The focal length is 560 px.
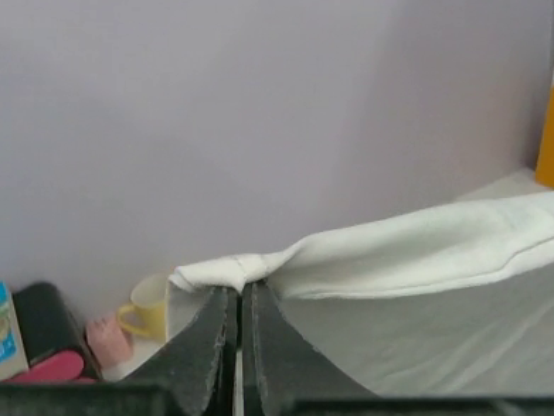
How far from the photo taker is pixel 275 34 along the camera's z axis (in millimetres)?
871

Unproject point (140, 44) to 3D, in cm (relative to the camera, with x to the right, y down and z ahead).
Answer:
(-19.9, -23.8, 79.9)

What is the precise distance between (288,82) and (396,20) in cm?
21.2

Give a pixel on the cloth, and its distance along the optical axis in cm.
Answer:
[451, 245], 17.1 cm

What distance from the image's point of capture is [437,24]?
3.197 feet

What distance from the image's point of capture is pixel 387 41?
3.123 feet

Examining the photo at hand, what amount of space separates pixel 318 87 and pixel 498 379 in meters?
0.771

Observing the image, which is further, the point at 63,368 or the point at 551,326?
the point at 63,368

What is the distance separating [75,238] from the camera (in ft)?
2.929

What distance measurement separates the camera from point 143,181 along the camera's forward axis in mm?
895

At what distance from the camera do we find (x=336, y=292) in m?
0.161

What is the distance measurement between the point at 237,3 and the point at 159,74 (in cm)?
15.7

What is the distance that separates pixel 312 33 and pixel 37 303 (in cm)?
61.1

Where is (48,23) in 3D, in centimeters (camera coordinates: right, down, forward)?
(-31.2, -25.3, 74.0)

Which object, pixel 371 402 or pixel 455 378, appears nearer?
pixel 371 402

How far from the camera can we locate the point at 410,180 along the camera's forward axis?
1106 millimetres

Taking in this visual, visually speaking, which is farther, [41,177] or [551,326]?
[41,177]

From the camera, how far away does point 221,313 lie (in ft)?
0.349
